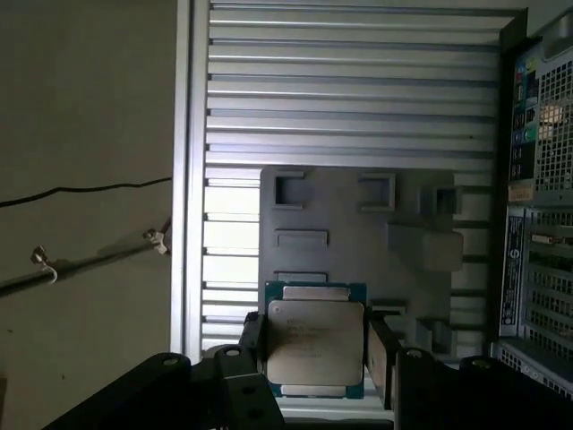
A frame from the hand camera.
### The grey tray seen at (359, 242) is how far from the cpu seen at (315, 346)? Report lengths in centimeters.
Around 25.2 cm.

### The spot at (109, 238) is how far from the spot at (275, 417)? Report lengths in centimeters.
Around 131.7 cm.

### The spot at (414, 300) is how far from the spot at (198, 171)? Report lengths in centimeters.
Around 28.5 cm.

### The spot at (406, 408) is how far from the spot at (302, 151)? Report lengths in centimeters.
Around 33.6 cm.

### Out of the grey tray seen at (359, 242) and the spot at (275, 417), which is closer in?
Closer: the spot at (275, 417)

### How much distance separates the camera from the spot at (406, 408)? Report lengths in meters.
Approximately 0.090 m.

